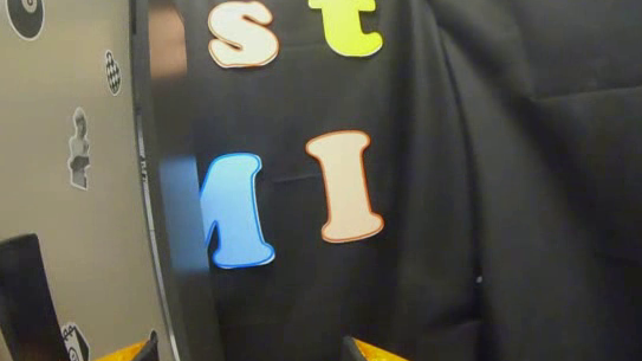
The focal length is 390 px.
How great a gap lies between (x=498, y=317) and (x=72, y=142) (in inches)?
36.04

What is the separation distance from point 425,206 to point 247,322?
1.864 ft

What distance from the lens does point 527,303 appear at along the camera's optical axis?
72.5 centimetres

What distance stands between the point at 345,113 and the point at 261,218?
0.38 metres

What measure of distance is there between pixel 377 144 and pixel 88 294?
0.87m

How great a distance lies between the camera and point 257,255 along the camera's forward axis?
0.86 metres

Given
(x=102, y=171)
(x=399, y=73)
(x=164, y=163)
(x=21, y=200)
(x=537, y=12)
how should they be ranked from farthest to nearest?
(x=399, y=73)
(x=537, y=12)
(x=164, y=163)
(x=102, y=171)
(x=21, y=200)

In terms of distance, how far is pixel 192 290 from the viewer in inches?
17.84

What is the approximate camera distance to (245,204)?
33.90 inches

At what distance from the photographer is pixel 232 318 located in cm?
84.4

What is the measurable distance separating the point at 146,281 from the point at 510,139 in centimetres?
83.0

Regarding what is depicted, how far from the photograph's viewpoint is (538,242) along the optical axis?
2.409ft

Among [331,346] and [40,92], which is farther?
[331,346]

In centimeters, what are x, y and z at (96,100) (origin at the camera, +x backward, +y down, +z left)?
(-25.9, -7.6, 17.7)

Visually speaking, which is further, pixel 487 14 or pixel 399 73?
pixel 399 73

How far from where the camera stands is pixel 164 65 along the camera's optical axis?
427mm

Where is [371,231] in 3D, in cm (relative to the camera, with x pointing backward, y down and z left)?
(-96.5, 14.7, -13.4)

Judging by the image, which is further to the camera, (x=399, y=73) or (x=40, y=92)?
(x=399, y=73)

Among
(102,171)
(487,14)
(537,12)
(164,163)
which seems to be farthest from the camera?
(487,14)

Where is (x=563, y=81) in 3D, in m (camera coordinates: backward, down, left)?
(-0.686, -0.244, -0.545)

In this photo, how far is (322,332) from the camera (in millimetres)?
909

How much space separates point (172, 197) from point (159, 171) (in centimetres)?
5.9

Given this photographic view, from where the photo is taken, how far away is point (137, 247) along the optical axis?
12.51 inches
